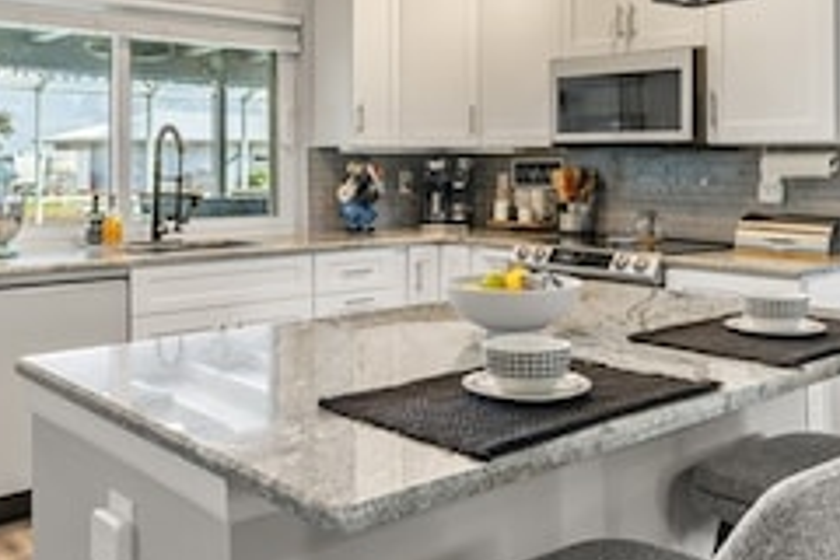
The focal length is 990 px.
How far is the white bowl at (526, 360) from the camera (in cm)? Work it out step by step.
Edges: (484, 364), (569, 364)
True size ≈ 13.2 cm
Size in pixels = 569 − 484 = 85 px
Distance from the camera = focal length × true size / size in pixels = 990 × 13.2 / 85 = 153.7 cm
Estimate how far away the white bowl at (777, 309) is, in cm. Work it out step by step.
Edges: (742, 309), (812, 308)
True size ≈ 14.6 cm
Size in pixels = √((812 − 742)² + (309 − 308)²) = 70 px
Distance from the camera = focal length × true size / size in pixels = 990 × 14.6 / 70 = 206.5 cm
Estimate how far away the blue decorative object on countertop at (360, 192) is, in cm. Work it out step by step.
Edges: (364, 160), (354, 234)
True size ≈ 37.2 cm
Size in pixels = √((364 − 354)² + (234 − 160)²) = 75 px
Distance from the camera = focal length × true size / size in pixels = 990 × 37.2 / 75 = 491.0 cm
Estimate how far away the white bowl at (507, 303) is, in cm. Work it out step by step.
Edges: (451, 301), (577, 299)
True size ≈ 21.3 cm
Size in pixels = √((577 − 451)² + (301 − 299)²) = 126 px
Distance from the camera = focal length × true size / size in pixels = 990 × 21.3 / 126 = 167.4 cm
